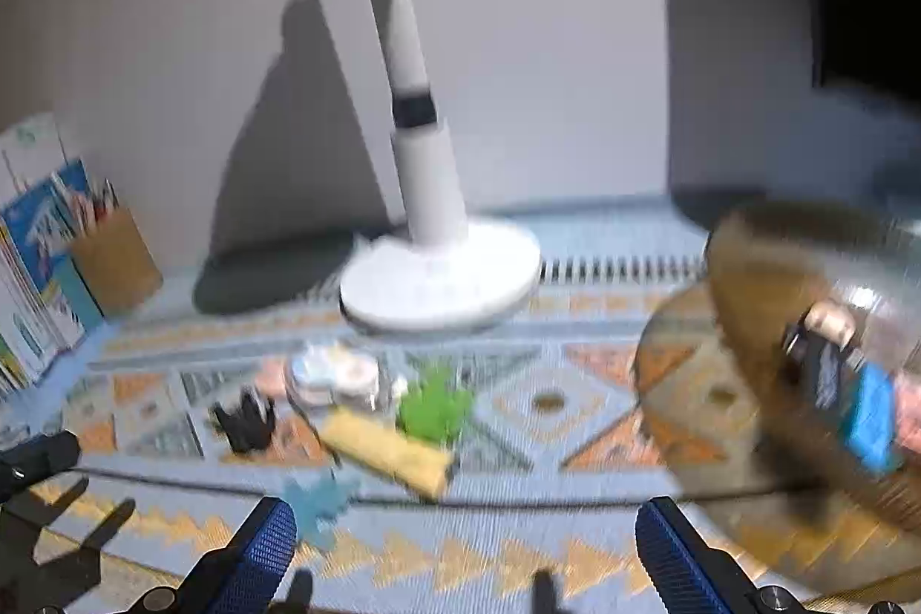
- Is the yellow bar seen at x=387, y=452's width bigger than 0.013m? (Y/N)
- Y.
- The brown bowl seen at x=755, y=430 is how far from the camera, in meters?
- Roughly 0.203m.
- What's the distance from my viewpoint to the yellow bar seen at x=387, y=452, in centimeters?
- Roughly 21.9cm.
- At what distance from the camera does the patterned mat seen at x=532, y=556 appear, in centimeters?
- Roughly 18.0cm.
